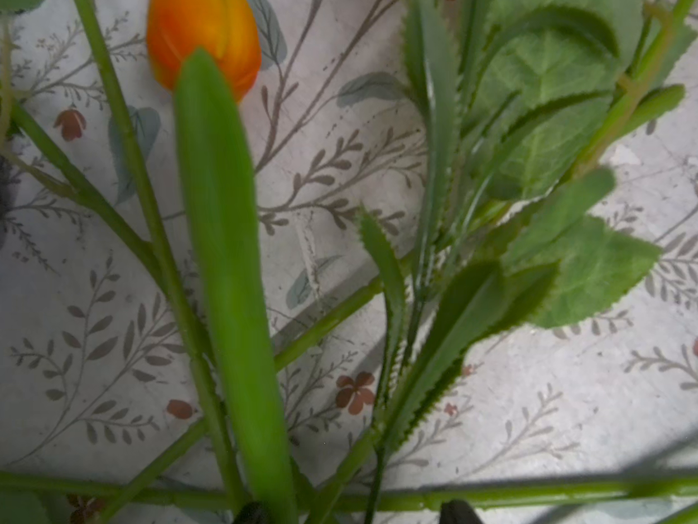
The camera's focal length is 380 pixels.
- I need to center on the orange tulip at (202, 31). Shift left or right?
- Left
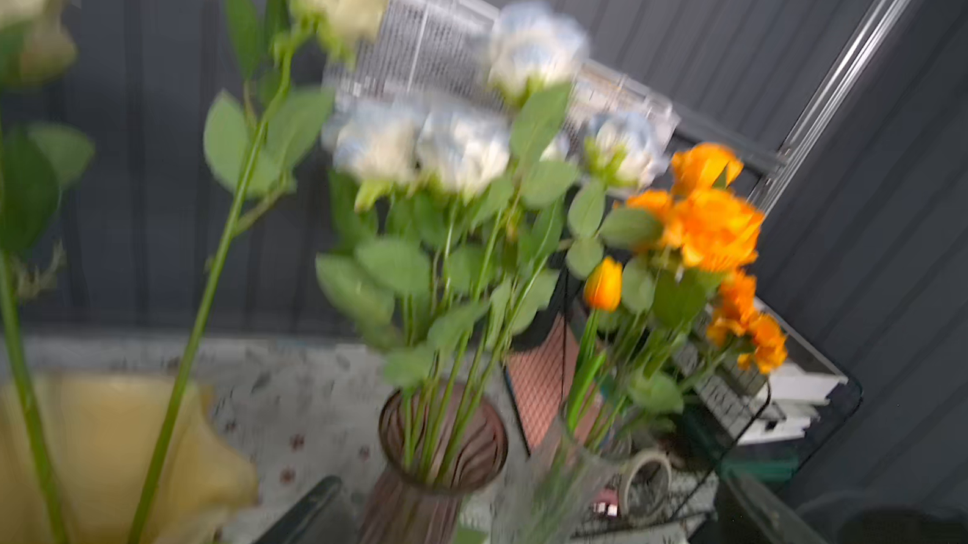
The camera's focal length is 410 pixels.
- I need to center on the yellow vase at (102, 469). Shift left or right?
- Left
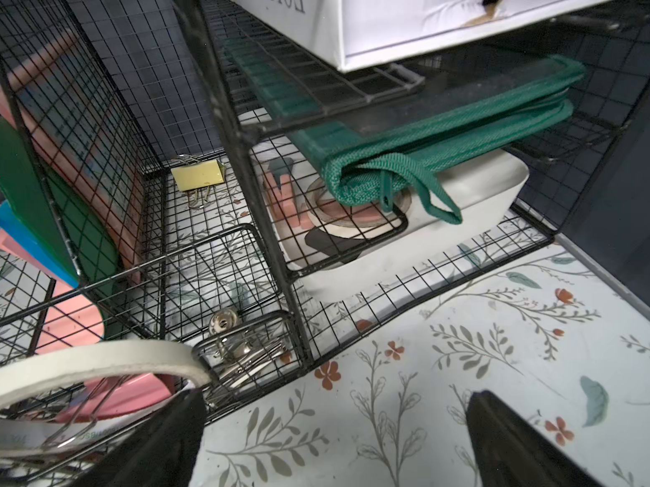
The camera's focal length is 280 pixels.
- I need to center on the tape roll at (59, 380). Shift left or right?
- Left
